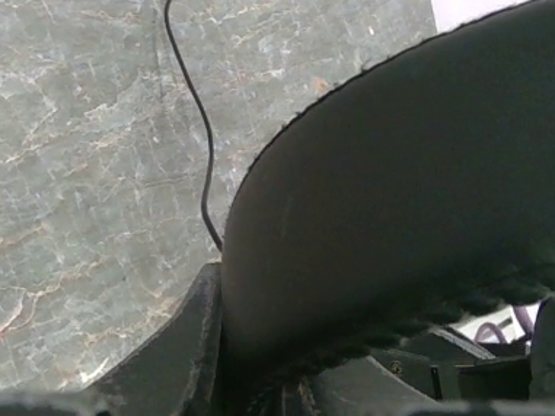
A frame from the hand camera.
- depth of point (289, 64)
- 60.1 cm
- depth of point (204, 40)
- 52.7 cm
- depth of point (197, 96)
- 51.5 cm
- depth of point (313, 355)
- 7.5 cm
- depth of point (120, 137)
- 45.8 cm
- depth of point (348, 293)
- 7.1 cm
